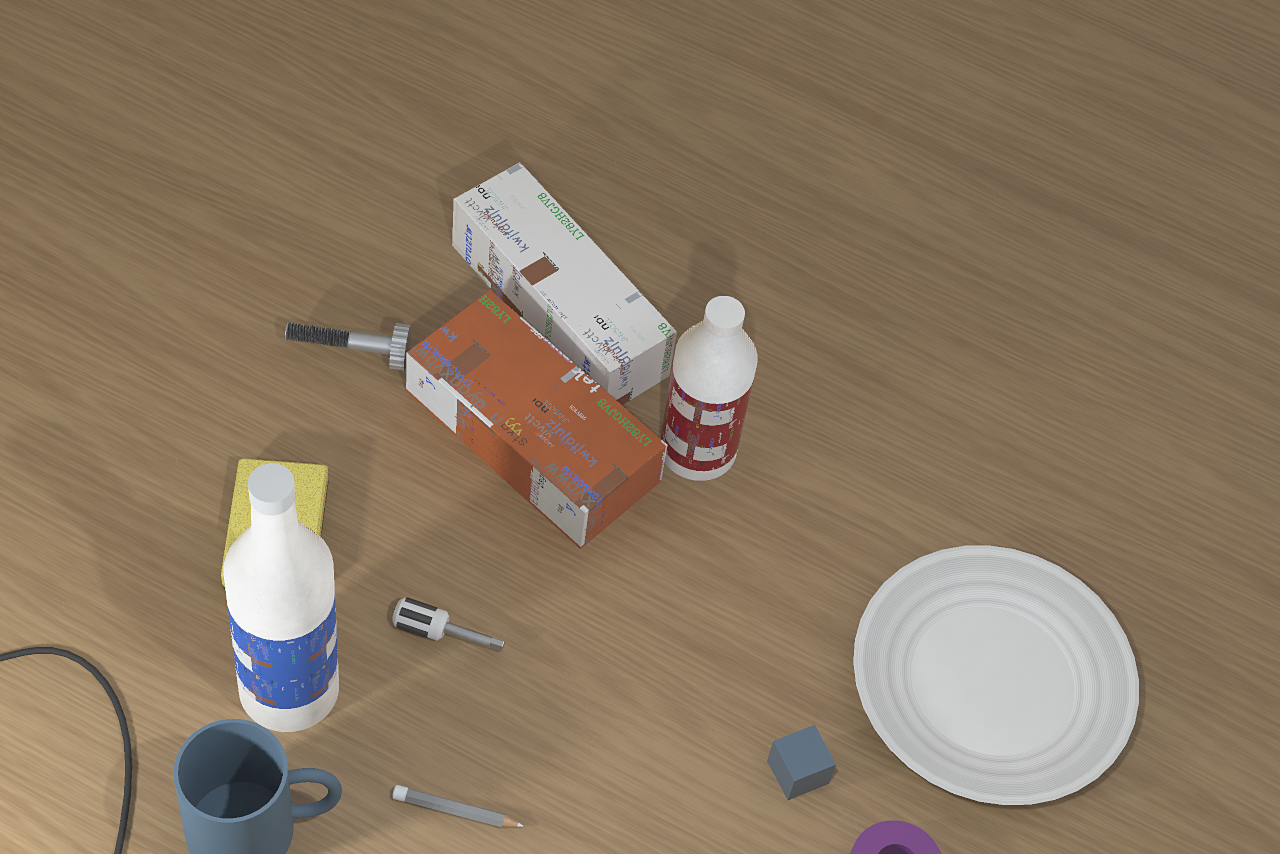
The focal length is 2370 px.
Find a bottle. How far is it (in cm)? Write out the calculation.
Location: (282, 610)
Endpoints: (227, 604), (334, 590)
Size in pixels = sqrt((334 - 227)^2 + (604 - 590)^2) = 108 px
Real size: about 7.4 cm
Distance = focal length * real size / size in pixels = 2370 * 7.4 / 108 = 162.4 cm
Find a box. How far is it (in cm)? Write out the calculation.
Location: (562, 283)
Endpoints: (471, 189), (653, 385)
Size in pixels = sqrt((653 - 471)^2 + (385 - 189)^2) = 267 px
Real size: about 22.7 cm
Distance = focal length * real size / size in pixels = 2370 * 22.7 / 267 = 201.5 cm
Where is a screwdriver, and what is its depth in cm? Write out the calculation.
Location: (436, 624)
Endpoints: (394, 610), (503, 646)
Size in pixels = sqrt((503 - 394)^2 + (646 - 610)^2) = 115 px
Real size: about 8.8 cm
Distance = focal length * real size / size in pixels = 2370 * 8.8 / 115 = 181.4 cm
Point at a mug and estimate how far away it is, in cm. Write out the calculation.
Location: (240, 786)
Endpoints: (175, 786), (341, 786)
Size in pixels = 341 - 175 = 166 px
Real size: about 11.8 cm
Distance = focal length * real size / size in pixels = 2370 * 11.8 / 166 = 168.5 cm
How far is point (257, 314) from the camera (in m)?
1.988
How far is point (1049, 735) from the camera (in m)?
1.835
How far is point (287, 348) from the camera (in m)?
1.972
